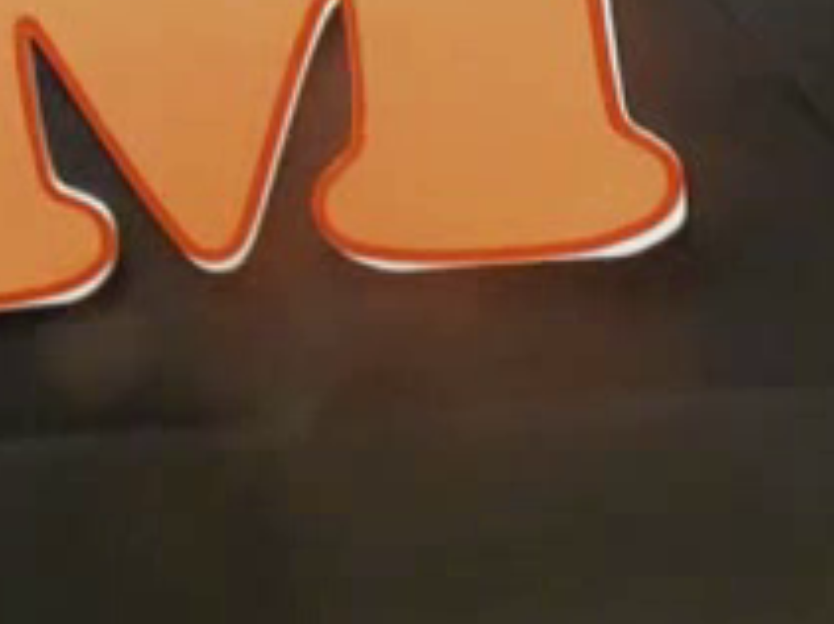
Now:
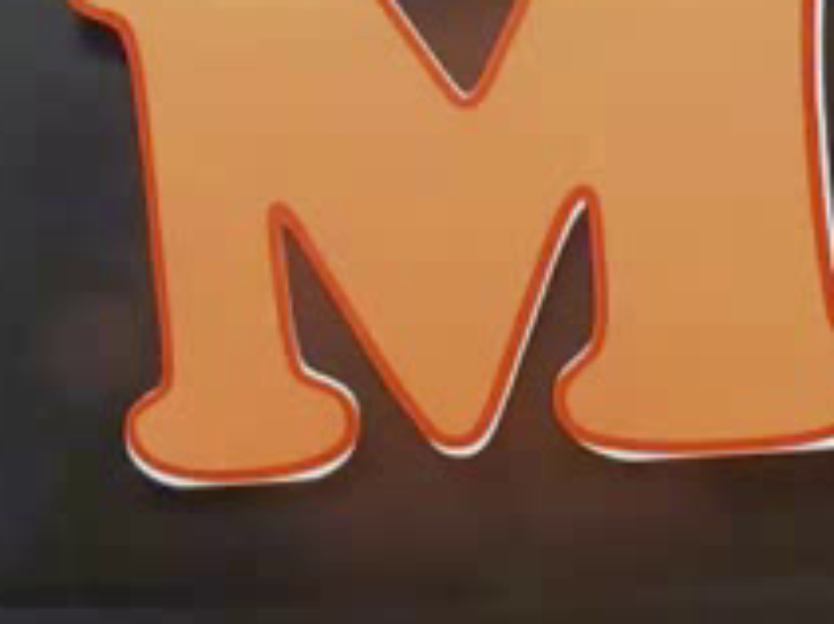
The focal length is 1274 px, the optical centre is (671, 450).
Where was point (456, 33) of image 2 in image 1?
out of view
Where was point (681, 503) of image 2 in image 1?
[461, 320]
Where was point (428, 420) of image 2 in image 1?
[185, 233]
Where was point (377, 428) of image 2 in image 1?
[134, 244]
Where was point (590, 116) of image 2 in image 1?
out of view
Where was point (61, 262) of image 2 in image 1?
out of view
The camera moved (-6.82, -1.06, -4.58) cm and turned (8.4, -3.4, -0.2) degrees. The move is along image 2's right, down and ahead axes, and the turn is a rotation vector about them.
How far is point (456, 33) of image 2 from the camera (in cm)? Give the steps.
Same point in image 1: out of view, so can't triangulate
Depth by eye ≈ 56.8 cm
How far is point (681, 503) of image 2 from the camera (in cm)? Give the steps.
Same point in image 1: (461, 320)
Lens distortion: too large to triangulate
Depth by eye ≈ 63.0 cm
